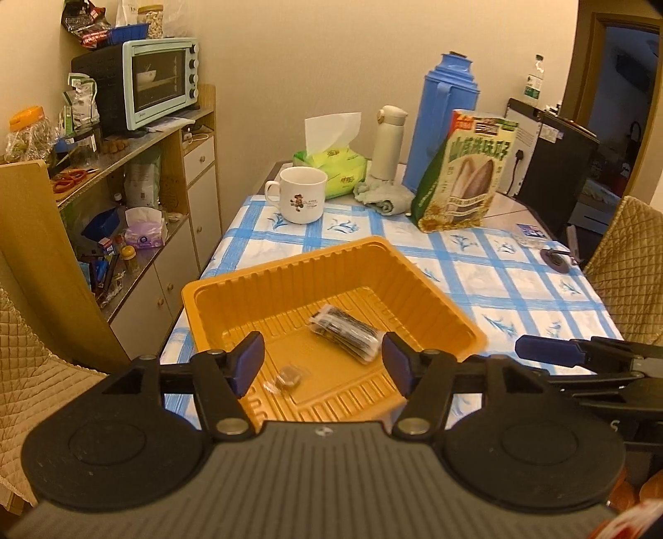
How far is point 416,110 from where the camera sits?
3.568 feet

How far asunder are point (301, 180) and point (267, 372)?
0.361 metres

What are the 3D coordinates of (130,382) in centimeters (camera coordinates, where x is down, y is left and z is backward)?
(3.7, 5.9, -7.6)

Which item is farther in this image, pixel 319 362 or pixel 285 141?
pixel 285 141

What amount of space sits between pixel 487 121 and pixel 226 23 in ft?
3.518

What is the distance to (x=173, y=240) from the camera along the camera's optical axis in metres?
1.025

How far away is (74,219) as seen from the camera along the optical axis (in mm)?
830

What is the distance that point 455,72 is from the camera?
511 millimetres

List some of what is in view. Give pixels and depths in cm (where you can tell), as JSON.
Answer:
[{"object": "orange plastic tray", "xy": [265, 273], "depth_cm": 35.4}, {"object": "green tissue pack", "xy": [331, 164]}, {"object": "crumpled cloth", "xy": [383, 197], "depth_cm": 59.7}, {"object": "larger dark snack packet", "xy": [346, 333], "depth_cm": 34.4}, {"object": "white mug", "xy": [302, 200], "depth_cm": 51.6}, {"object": "tall blue thermos", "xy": [446, 124]}]

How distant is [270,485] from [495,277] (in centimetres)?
54.8

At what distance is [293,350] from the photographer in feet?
1.131

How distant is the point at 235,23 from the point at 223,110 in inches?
15.47

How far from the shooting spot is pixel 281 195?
528mm

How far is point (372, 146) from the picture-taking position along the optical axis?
3.890 feet

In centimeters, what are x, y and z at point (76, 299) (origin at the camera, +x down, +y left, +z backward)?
(9.6, 63.7, -60.3)

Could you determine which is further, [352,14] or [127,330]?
[352,14]

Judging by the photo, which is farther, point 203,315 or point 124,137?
point 124,137

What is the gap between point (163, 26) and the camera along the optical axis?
29.10 inches
